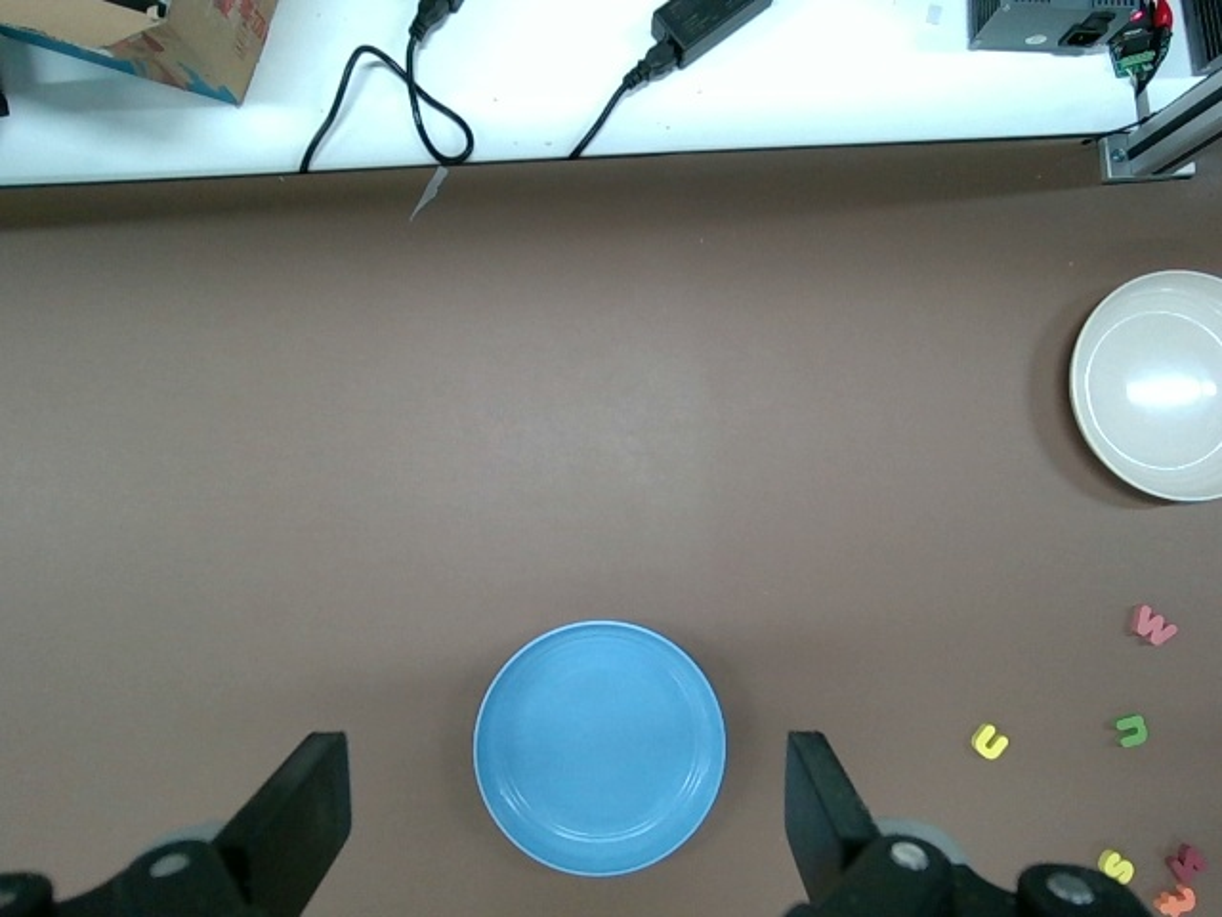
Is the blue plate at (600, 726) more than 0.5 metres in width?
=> no
